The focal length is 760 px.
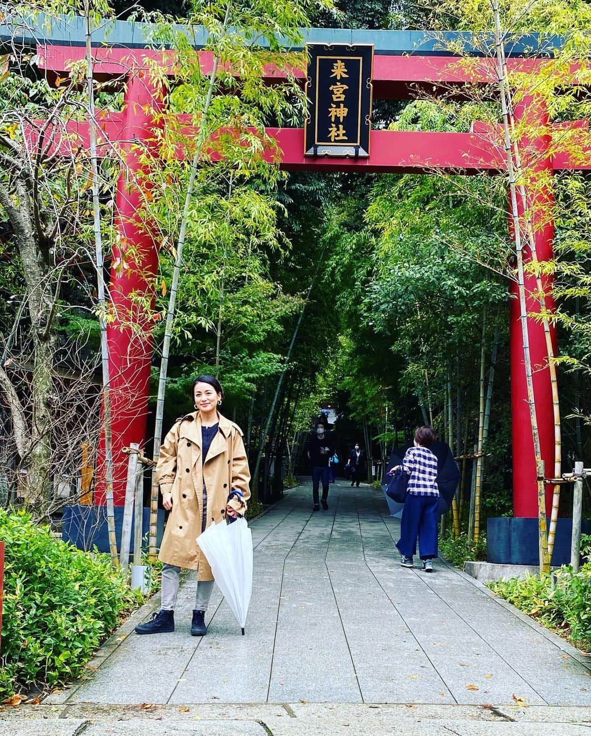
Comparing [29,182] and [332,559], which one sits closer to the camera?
[29,182]

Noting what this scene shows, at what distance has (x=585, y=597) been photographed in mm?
3980

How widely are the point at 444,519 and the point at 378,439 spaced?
1384cm

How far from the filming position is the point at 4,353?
552 centimetres

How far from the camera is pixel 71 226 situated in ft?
19.5

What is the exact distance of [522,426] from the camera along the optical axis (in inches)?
281

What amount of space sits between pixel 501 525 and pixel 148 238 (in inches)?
163

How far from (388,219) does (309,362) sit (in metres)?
4.57

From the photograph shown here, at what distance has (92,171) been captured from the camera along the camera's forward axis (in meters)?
5.15

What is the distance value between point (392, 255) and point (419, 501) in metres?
3.62

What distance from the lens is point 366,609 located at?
4.90 metres

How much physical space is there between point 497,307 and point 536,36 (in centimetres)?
261

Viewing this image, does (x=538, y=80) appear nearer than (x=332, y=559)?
Yes

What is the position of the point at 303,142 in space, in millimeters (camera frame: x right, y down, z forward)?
(77, -2195, 7352)

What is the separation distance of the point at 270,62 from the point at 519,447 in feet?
13.5

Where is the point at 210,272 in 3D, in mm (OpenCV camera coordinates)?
(-908, -1031, 8117)

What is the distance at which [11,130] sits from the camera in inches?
191

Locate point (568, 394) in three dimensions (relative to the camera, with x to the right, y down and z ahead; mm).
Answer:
(3096, 301, 8578)

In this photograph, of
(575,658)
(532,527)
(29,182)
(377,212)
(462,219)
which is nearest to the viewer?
(575,658)

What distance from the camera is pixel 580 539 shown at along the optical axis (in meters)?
5.34

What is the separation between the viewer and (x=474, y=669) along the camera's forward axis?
3576 millimetres

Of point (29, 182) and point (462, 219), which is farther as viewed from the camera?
point (462, 219)

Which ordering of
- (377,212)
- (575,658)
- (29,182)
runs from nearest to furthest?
1. (575,658)
2. (29,182)
3. (377,212)
